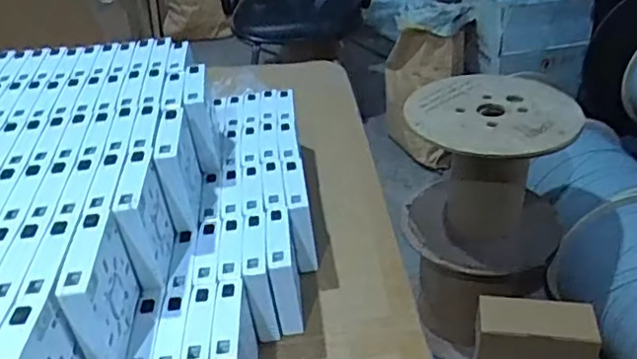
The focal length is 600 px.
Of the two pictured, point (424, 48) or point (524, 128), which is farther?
point (424, 48)

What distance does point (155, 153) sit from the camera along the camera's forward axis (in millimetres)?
511

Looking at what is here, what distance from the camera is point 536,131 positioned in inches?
44.29

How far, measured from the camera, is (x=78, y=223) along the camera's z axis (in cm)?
43.3

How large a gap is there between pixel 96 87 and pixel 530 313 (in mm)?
869

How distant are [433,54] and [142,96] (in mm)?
1442

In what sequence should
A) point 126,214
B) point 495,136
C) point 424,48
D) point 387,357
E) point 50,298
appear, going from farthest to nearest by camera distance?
point 424,48 → point 495,136 → point 387,357 → point 126,214 → point 50,298

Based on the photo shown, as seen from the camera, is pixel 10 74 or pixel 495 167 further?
pixel 495 167

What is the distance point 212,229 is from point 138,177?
0.325 ft

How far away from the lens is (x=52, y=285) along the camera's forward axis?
38.4 cm

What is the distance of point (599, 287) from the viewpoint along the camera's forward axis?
1.39 m

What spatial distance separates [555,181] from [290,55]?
1251 mm

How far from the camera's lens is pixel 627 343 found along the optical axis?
1.15 metres

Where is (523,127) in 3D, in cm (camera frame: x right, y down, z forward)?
(39.2, -9.9, 114.3)

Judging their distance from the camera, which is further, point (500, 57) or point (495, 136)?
point (500, 57)

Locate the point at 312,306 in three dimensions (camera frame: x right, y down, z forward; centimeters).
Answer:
(-0.6, 12.6, 59.3)

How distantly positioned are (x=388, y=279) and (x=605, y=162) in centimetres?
109.9

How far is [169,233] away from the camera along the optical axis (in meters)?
0.53

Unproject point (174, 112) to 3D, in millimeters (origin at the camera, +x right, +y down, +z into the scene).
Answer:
(-135, -62, 558)

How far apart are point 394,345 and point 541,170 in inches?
42.44

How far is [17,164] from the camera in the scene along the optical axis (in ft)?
1.68

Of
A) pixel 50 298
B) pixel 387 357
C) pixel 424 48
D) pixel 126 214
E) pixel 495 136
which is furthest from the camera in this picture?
pixel 424 48

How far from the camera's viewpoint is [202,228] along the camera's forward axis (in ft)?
1.82
